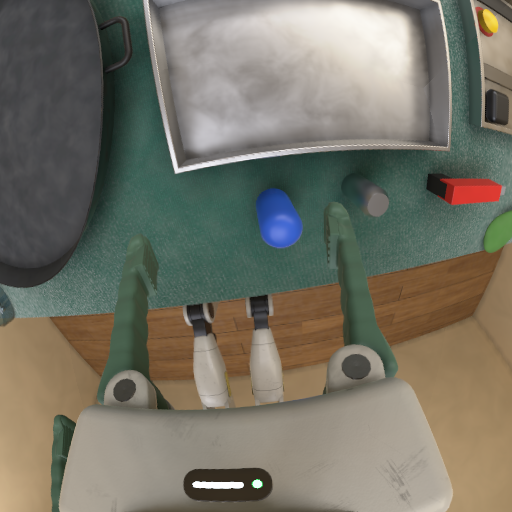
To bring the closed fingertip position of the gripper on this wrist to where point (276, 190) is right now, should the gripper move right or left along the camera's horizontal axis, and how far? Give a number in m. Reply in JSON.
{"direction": "right", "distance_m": 0.044}

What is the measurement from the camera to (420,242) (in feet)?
1.453

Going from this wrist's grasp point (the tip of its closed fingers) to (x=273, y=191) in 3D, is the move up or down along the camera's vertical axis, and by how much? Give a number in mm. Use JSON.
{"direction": "up", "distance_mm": 81}

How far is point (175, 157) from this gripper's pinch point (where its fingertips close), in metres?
0.174

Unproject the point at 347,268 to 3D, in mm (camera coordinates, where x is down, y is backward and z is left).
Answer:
(6, -111, -43)

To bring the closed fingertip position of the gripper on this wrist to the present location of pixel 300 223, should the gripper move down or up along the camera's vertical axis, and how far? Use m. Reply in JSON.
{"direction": "up", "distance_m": 0.026}

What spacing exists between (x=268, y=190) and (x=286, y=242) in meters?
0.101

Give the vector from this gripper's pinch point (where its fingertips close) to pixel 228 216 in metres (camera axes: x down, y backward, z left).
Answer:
(-0.049, -0.213, 0.030)

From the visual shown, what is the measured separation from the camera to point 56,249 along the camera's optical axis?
0.385m

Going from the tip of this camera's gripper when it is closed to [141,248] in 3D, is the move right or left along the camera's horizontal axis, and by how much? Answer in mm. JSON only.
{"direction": "left", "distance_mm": 63}

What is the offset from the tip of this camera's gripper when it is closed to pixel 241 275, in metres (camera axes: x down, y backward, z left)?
(0.050, -0.278, 0.013)

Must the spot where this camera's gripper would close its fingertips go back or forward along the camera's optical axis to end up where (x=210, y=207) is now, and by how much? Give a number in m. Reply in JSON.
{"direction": "forward", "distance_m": 0.202}

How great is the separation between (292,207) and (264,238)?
0.056 meters

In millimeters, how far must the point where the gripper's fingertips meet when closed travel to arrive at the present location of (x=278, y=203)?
153

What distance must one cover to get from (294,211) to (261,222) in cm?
4.4

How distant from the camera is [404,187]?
1.234ft

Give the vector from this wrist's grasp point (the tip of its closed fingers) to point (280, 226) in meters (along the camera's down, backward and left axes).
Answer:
(-0.021, -0.118, -0.043)

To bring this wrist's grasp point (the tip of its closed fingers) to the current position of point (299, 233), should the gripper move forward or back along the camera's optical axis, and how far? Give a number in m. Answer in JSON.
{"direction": "forward", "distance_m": 0.130}

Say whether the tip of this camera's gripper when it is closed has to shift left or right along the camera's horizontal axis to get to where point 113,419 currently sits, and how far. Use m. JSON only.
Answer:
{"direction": "left", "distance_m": 0.025}

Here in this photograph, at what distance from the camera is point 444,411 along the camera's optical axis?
1275 mm
